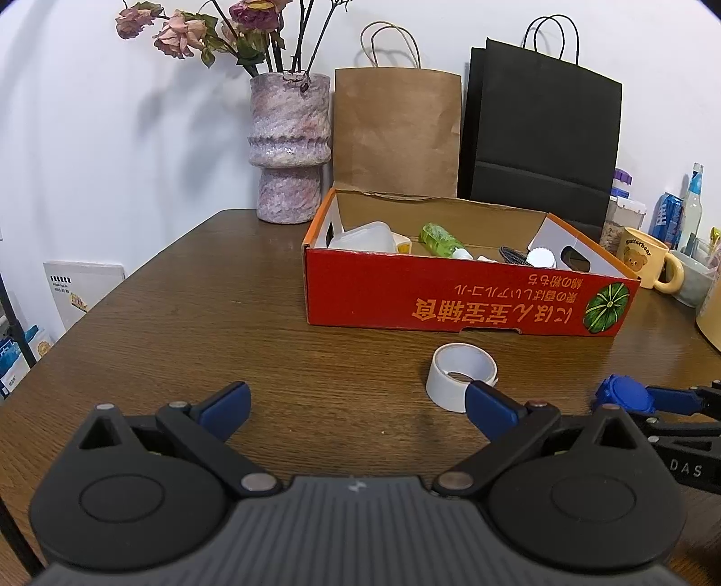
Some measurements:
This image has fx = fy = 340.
- point 121,418 camera range (mm): 74
- point 134,190 depth estimate (mm): 617
- sensor-to-point 609,249 distance (mm): 485
- point 546,269 minus point 136,413 depth (mm): 63
- point 522,70 depth estimate (mm): 367
- lens-to-point 594,116 distance (mm): 372
